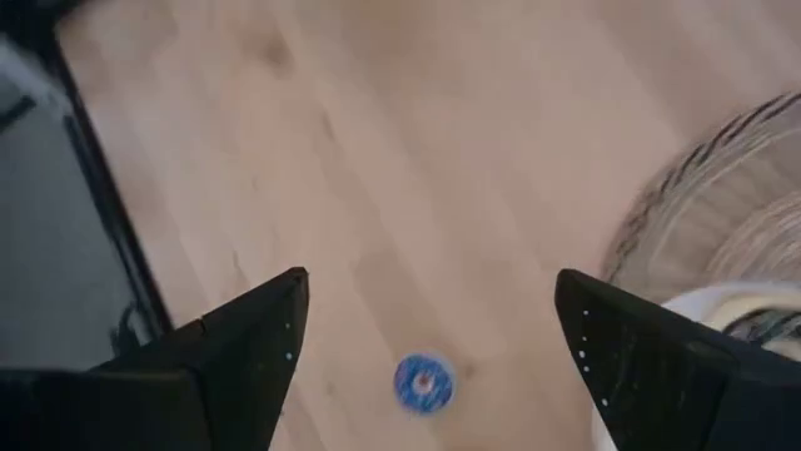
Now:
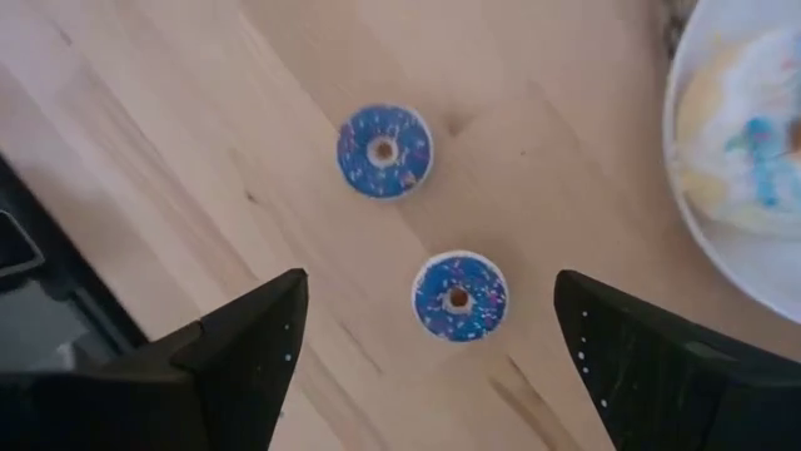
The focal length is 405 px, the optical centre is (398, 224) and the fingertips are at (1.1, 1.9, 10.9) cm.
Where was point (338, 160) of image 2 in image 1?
[394, 383]
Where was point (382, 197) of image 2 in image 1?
[418, 412]
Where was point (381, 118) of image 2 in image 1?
[425, 365]
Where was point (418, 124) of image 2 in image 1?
[448, 375]
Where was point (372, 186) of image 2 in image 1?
[413, 402]
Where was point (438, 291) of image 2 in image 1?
out of view
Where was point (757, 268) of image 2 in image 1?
out of view
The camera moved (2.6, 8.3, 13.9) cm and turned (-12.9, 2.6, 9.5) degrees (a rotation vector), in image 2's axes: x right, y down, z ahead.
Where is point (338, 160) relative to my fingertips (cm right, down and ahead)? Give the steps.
In image 1: (394, 383)
Lens distortion: small
Corrected for the turn = (394, 383) rotated by (12.9, -2.6, -9.5) degrees = (394, 285)
Shift in y = 285 - 160 = 125 px
Pixels from centre = 285 - 224 = 61 px
Depth = (focal length * move down - pixels from centre * move ahead) / shift = (405 * 8.3 - 61 * 13.9) / 125 = (3361.5 - 847.9) / 125 = 2513.6 / 125 = 20.1 cm
Right of the camera = (x - centre x) * depth / focal length = (338 - 398) * 20.1 / 405 = -3.0 cm
Down from the camera = (y - centre y) * depth / focal length = (160 - 224) * 20.1 / 405 = -3.2 cm
From the fingertips = (right, down, depth) - fingertips = (-3.0, -3.2, 20.1) - (1.1, 1.9, 10.9) = (-4.1, -5.1, 9.2) cm
Would the fingertips close on that exact spot? no
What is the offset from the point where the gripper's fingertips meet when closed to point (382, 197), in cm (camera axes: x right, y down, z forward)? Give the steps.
In image 1: (418, 412)
Lens distortion: small
Corrected for the turn = (418, 412) rotated by (12.9, -2.6, -9.5) degrees = (420, 306)
Shift in y = 306 - 197 = 109 px
Pixels from centre = 306 - 224 = 82 px
Depth = (focal length * move down - pixels from centre * move ahead) / shift = (405 * 8.3 - 82 * 13.9) / 109 = (3361.5 - 1139.8) / 109 = 2221.7 / 109 = 20.4 cm
Right of the camera = (x - centre x) * depth / focal length = (382 - 398) * 20.4 / 405 = -0.8 cm
Down from the camera = (y - centre y) * depth / focal length = (197 - 224) * 20.4 / 405 = -1.4 cm
From the fingertips = (right, down, depth) - fingertips = (-0.8, -1.4, 20.4) - (1.1, 1.9, 10.9) = (-1.9, -3.3, 9.5) cm
Would the fingertips close on that exact spot? no
